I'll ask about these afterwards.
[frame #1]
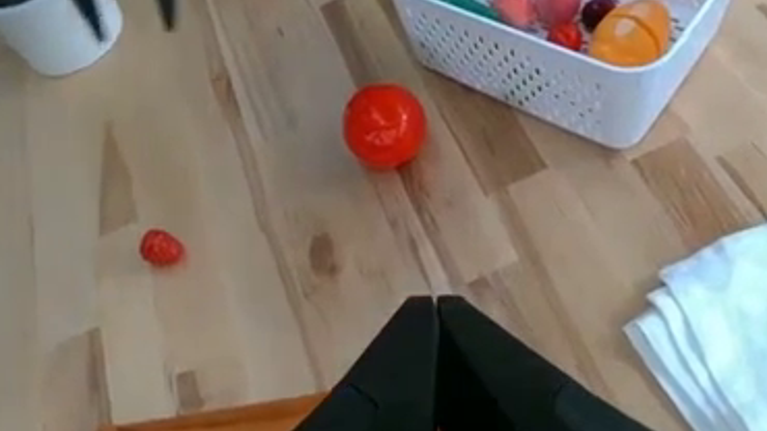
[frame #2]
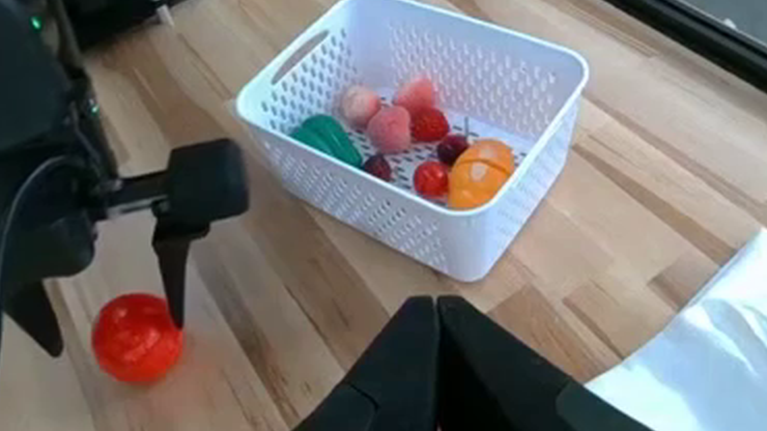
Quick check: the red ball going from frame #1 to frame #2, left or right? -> left
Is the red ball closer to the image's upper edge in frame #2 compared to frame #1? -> no
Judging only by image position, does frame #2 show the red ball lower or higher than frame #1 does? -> lower
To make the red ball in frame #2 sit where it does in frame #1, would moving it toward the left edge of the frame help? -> no
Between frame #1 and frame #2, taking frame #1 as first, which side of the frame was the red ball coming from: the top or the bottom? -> the top
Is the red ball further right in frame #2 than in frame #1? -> no
